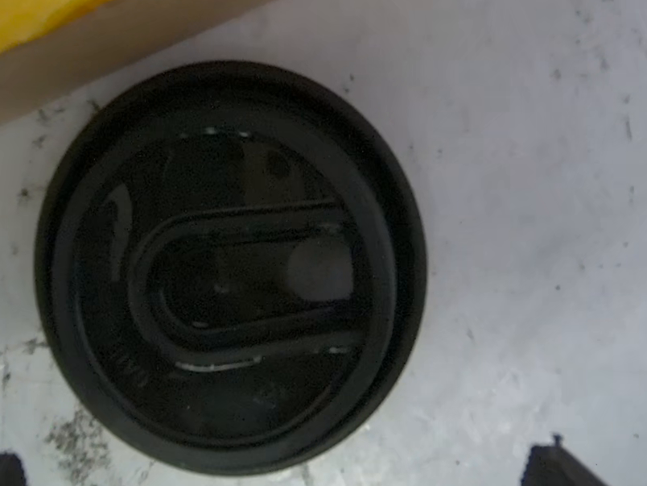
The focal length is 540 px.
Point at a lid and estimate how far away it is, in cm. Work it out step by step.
Location: (232, 272)
Opposite edges: (35, 267), (425, 267)
Apparent span = 425 - 35 = 390 px
True span ~ 8.8 cm
Distance from the camera = focal length * true span / apparent span = 540 * 8.8 / 390 = 12.2 cm
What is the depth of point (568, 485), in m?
0.082
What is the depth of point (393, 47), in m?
0.126
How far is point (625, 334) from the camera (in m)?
0.128
